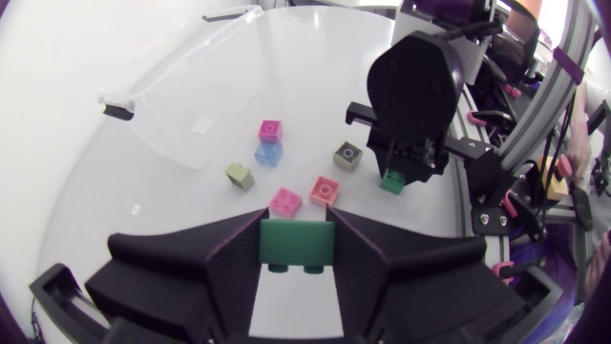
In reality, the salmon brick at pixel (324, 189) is 3.3 centimeters wide.
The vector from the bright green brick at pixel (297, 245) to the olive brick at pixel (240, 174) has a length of 21.0 centimeters.
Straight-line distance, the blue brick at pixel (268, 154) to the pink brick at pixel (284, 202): 7.9 centimeters.
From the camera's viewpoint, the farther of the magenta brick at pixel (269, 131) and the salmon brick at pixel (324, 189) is the magenta brick.
